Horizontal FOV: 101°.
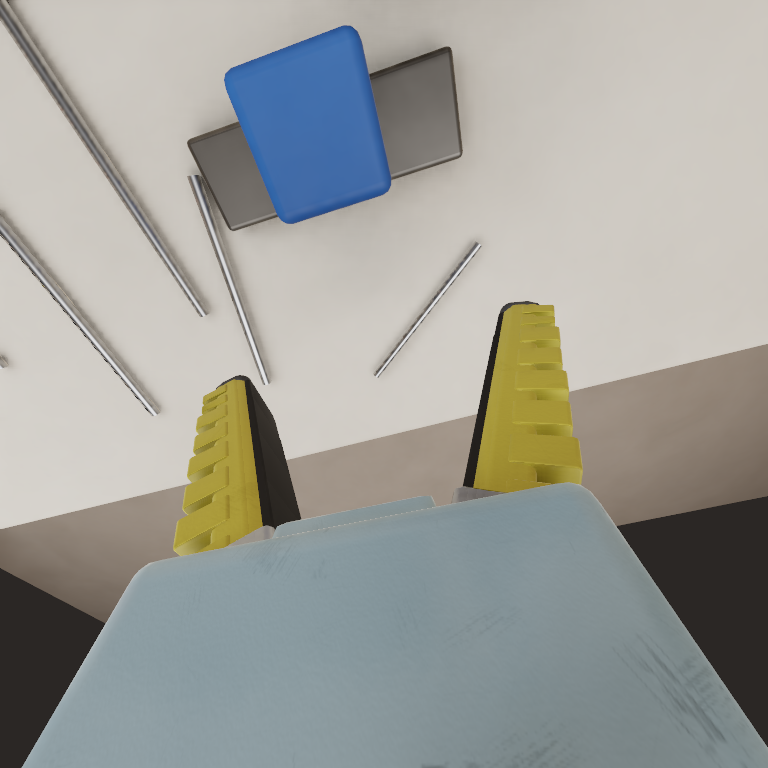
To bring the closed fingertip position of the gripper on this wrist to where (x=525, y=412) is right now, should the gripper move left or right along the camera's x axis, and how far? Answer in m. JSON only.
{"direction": "right", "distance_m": 0.037}

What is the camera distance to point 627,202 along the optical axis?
0.200m

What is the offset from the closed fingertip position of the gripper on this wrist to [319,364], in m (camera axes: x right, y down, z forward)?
(-0.048, -0.009, 0.112)

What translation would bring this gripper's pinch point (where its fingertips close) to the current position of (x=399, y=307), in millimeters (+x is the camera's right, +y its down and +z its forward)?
(15, -49, 90)

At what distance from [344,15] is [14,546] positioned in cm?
248.5

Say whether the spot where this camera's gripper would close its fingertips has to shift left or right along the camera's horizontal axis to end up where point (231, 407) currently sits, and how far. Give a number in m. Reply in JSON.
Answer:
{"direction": "left", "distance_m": 0.053}

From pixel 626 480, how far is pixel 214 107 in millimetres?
1973

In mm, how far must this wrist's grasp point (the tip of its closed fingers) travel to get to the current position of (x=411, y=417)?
154

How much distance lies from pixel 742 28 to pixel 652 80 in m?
0.043

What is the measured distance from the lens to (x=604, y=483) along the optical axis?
154.3 cm

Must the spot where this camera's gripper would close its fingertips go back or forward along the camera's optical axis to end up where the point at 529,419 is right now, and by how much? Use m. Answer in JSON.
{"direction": "back", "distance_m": 0.068}

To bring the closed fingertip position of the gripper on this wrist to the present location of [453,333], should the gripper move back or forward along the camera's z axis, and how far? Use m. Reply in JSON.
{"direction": "forward", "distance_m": 0.103}

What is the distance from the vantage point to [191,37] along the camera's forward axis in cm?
15.1

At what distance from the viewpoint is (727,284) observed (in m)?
0.234

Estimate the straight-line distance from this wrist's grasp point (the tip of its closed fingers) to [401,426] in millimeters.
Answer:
160

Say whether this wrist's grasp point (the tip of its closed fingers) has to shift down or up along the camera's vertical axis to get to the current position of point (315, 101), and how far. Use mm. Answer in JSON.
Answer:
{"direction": "up", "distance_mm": 92}

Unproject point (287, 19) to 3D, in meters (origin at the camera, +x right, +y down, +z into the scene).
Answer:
(-0.046, -0.173, 0.149)

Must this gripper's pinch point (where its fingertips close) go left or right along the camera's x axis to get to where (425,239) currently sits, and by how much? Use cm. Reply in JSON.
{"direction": "right", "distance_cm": 3.1}

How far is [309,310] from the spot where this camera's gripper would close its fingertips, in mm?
111

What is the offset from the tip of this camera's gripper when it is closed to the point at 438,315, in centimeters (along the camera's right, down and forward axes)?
(4.4, -4.4, 9.5)
